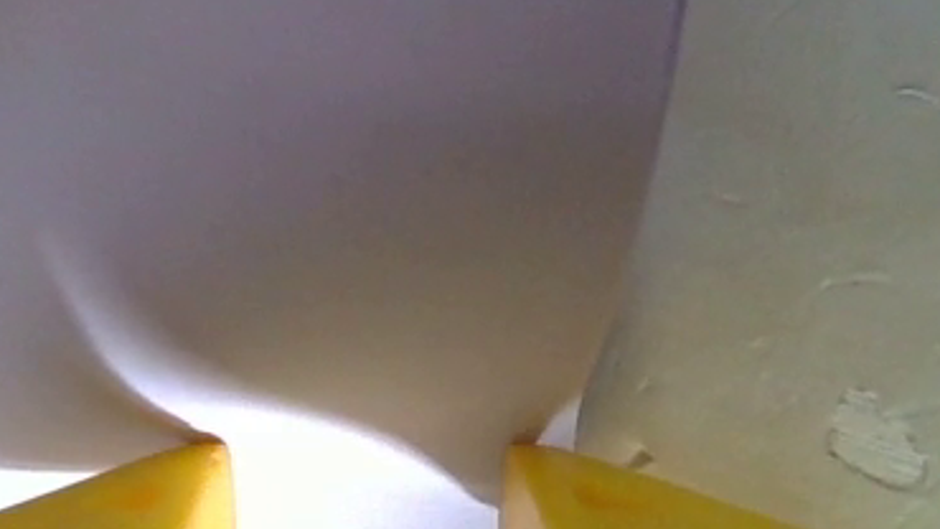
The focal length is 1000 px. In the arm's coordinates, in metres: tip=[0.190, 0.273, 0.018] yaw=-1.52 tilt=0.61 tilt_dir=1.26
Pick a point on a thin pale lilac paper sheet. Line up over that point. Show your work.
Thin pale lilac paper sheet: at (257, 151)
Where the gripper would land: (414, 454)
Offset right in the image ≈ -0.019 m
Offset up in the image ≈ 0.028 m
Image right, in the arm's axes = (cos(yaw), sin(yaw)) = (cos(-1.52), sin(-1.52)) = (0.051, -0.999)
Image up, in the arm's axes = (-sin(yaw), cos(yaw)) = (0.999, 0.051)
Move = offset right · image right + offset up · image up = -0.019 · (0.051, -0.999) + 0.028 · (0.999, 0.051) = (0.027, 0.020) m
Goal = tip + move = (0.190, 0.273) + (0.027, 0.020) = (0.217, 0.293) m
Length of the move = √(0.027² + 0.020²) = 0.034 m
Lined up before moving (within 0.02 m)? 0.034 ≥ 0.02, so no
